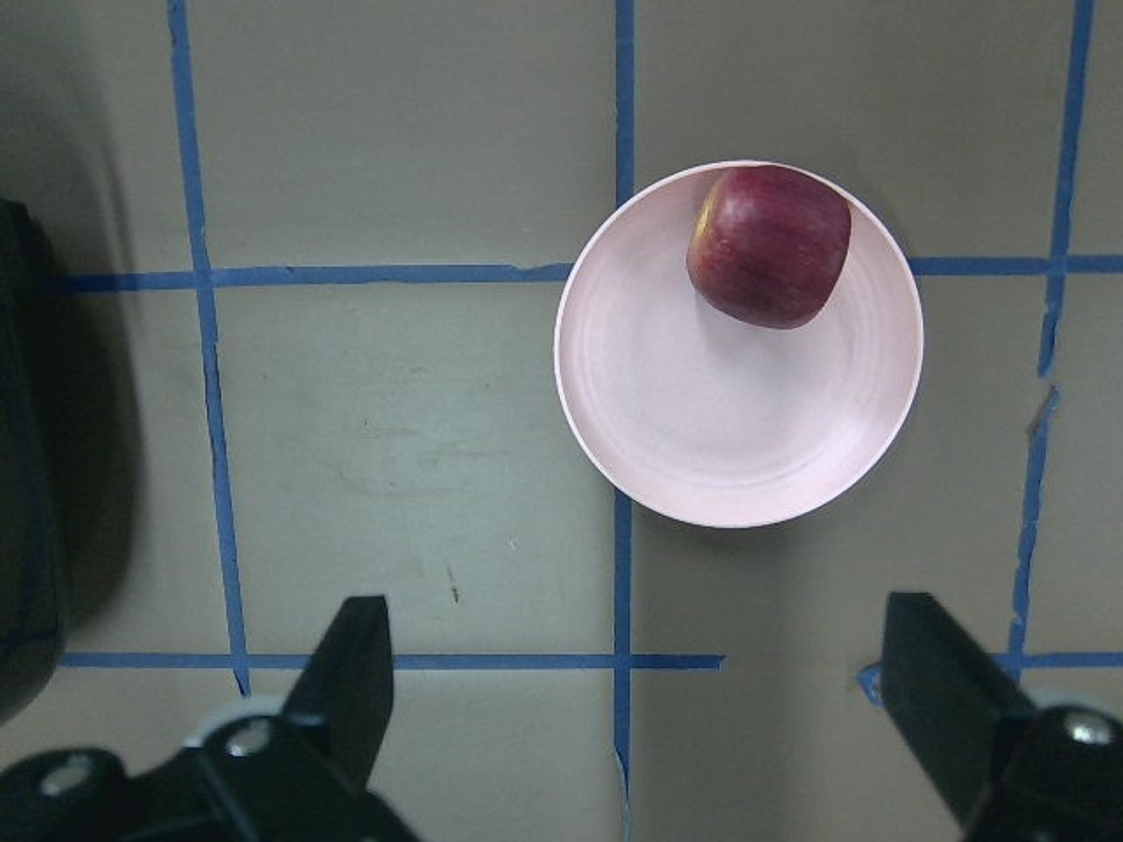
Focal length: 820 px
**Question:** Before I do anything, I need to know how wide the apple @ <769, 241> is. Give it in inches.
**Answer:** It measures about 2.9 inches.

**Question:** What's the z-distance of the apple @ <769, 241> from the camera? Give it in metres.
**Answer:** 0.377 metres or so.

